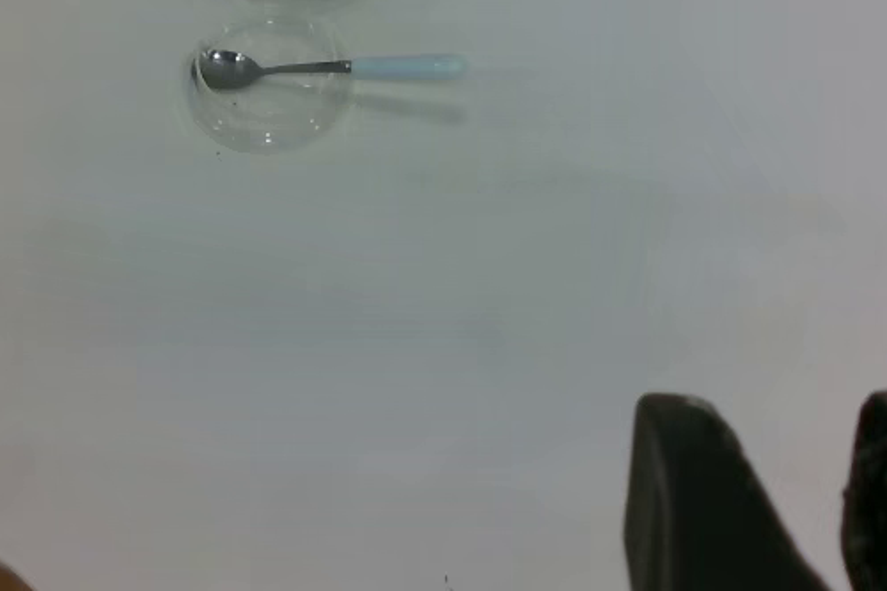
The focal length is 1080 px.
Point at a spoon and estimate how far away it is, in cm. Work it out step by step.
Position in the image: (227, 71)
Opposite edges: (197, 70), (463, 70)
Size in pixels = 463 - 197 = 266 px
Physical size: about 14.2 cm
Distance from the camera = focal length * physical size / size in pixels = 1080 * 14.2 / 266 = 57.7 cm
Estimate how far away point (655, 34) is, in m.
0.592
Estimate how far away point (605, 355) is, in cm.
49.6
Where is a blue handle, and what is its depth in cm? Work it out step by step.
Position in the image: (385, 66)
Opposite edges: (352, 67), (465, 67)
Size in pixels = 465 - 352 = 113 px
Physical size: about 6.1 cm
Distance from the camera = focal length * physical size / size in pixels = 1080 * 6.1 / 113 = 58.3 cm
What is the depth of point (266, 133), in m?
0.556
